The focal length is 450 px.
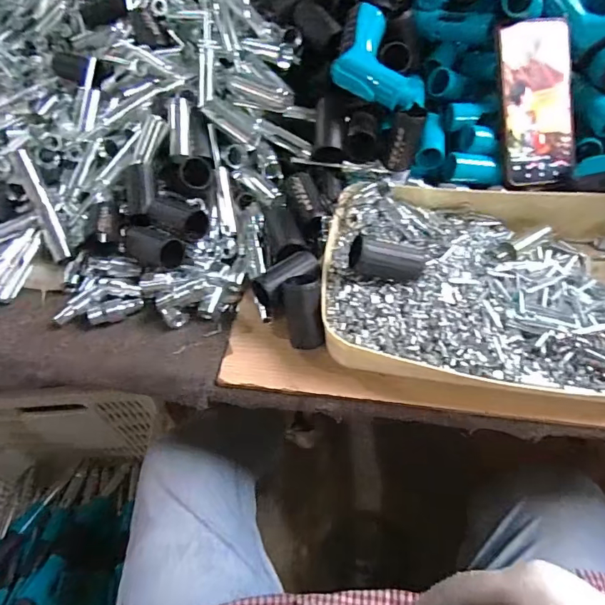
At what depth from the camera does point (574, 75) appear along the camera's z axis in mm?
483

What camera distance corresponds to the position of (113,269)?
463 mm

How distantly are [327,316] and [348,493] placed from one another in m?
0.643

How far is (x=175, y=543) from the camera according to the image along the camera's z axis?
45.8cm

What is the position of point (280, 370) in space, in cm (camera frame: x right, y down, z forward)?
(-2.1, 6.2, 40.9)

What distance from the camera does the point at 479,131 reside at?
18.51 inches

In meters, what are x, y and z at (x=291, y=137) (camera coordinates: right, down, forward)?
(-0.012, -0.183, 0.494)

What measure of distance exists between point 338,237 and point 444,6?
29.7 cm

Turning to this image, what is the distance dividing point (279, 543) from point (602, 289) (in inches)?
28.68

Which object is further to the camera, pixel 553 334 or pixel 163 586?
pixel 163 586

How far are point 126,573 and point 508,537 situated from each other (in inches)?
15.55

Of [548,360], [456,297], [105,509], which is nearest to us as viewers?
[548,360]

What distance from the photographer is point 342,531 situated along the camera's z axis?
0.876m

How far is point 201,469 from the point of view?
1.710ft

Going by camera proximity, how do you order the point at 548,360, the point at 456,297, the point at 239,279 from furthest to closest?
1. the point at 239,279
2. the point at 456,297
3. the point at 548,360

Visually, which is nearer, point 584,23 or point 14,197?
point 584,23

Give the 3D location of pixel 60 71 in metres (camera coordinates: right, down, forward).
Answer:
(-0.322, -0.307, 0.593)

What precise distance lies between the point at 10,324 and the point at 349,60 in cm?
44.2

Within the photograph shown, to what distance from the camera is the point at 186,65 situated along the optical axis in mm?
540

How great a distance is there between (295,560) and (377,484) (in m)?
0.213

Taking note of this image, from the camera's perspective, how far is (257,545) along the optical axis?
0.506m

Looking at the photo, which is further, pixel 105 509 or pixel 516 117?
pixel 105 509

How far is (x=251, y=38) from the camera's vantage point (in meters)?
0.534
